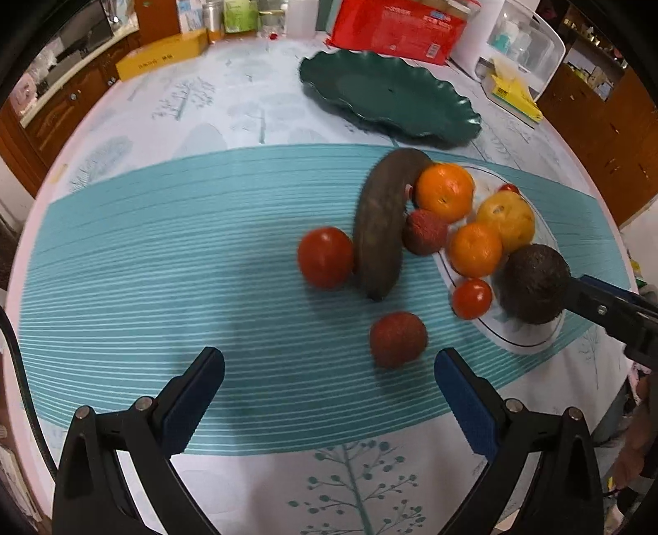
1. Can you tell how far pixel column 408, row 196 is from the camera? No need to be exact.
Roughly 0.16 metres from the viewpoint.
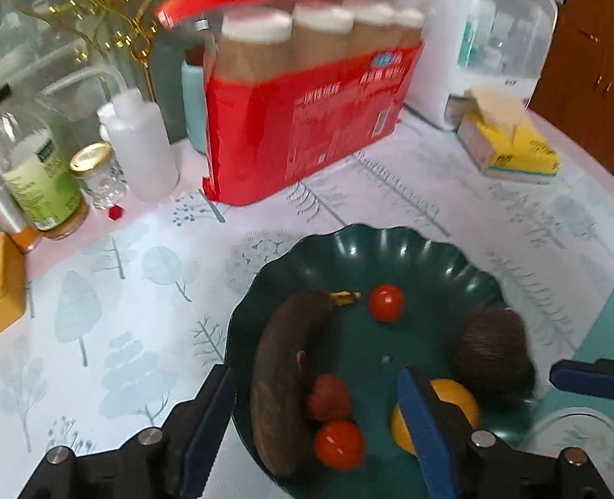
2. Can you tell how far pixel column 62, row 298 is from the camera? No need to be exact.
Roughly 0.27 metres from the viewpoint.
